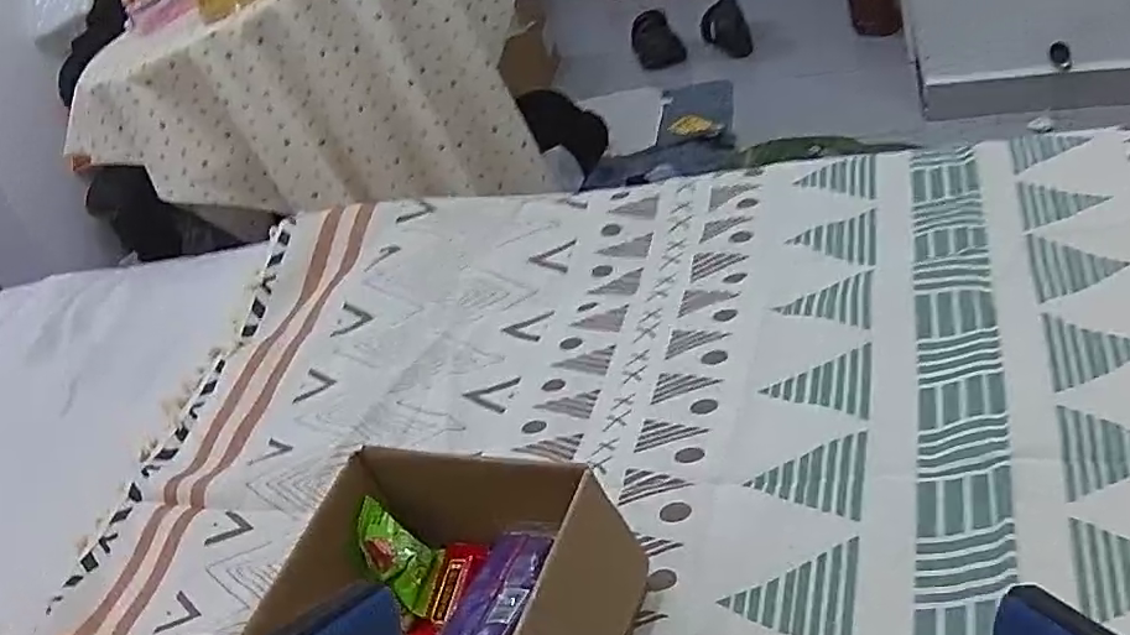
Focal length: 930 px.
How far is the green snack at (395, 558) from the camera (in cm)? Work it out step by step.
Real span: about 5.3 cm
Endpoints: (357, 526), (431, 589)
Span in pixels = sqrt((431 - 357)^2 + (589 - 526)^2) = 97 px
Depth = focal length * real span / span in pixels = 930 * 5.3 / 97 = 50.8 cm
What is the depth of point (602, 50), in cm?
240.6
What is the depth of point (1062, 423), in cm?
50.2
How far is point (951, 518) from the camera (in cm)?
47.8
